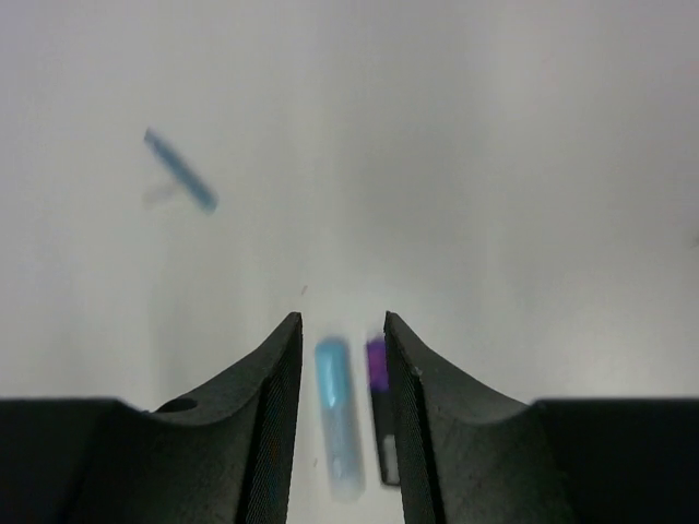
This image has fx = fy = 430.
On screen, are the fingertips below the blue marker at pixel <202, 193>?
Yes.

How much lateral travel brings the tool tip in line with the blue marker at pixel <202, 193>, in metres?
About 0.122 metres left, I think.

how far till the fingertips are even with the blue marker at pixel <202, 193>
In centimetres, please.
Roughly 20.5 centimetres.

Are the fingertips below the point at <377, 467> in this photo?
No.

